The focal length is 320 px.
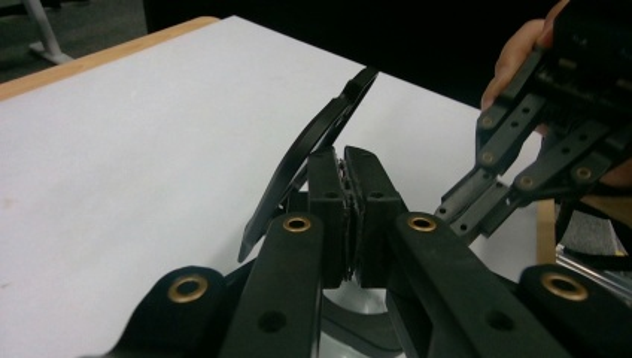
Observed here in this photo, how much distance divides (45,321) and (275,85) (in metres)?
0.323

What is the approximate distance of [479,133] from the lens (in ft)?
0.581

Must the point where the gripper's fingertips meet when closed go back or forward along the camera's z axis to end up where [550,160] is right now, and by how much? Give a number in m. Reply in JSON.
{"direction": "forward", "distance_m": 0.045}

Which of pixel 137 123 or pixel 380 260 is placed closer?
pixel 380 260

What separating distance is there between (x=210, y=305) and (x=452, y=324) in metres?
0.039

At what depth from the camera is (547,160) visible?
0.504ft

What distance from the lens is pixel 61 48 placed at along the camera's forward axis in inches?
65.60

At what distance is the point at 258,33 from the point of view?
1.713 feet

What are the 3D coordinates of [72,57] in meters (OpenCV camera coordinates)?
(-1.228, -0.614, 1.615)

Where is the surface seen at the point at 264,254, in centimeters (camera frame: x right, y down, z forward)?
(-1.0, 1.5, 6.6)

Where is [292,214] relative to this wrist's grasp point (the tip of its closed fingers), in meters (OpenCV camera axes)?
(-0.010, 0.013, -0.028)

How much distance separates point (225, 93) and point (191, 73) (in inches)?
2.29

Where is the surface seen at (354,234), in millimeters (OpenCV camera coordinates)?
(10, 15, 85)

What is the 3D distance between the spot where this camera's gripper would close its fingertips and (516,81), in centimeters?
12.7

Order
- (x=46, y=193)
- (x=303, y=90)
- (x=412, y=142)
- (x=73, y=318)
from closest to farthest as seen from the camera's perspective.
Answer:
(x=73, y=318) < (x=46, y=193) < (x=412, y=142) < (x=303, y=90)

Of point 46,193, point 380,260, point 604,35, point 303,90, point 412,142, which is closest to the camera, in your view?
point 380,260

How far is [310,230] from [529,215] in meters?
0.337

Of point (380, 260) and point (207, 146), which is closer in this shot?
point (380, 260)

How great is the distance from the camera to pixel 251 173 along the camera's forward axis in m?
0.301

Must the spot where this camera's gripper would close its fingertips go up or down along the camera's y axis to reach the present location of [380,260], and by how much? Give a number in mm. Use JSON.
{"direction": "down", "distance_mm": 25}

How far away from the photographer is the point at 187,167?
293 mm

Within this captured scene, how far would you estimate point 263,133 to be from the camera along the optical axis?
34.5 cm

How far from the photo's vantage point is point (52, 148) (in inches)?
11.06

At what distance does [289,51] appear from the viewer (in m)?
0.494

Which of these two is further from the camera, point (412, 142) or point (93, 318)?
point (412, 142)

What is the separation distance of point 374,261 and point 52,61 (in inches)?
82.19

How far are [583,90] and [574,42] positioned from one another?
0.023 meters
